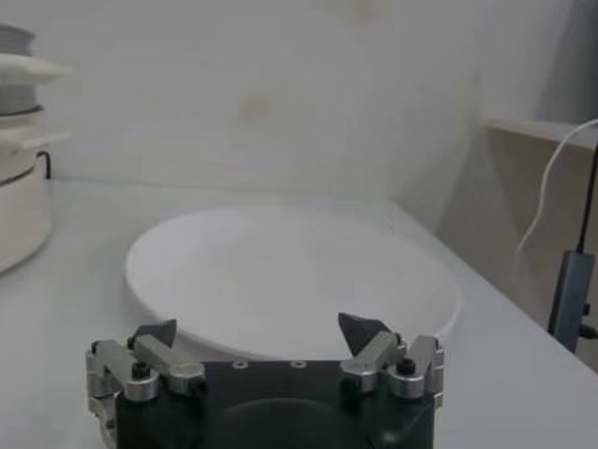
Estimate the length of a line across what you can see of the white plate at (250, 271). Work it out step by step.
True size ~ 29.0 cm
Opposite edges: (127, 283), (454, 283)
Apparent size = 454 - 127 = 327 px
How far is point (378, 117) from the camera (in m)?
0.677
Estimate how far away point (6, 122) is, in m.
0.345
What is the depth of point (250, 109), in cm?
67.5
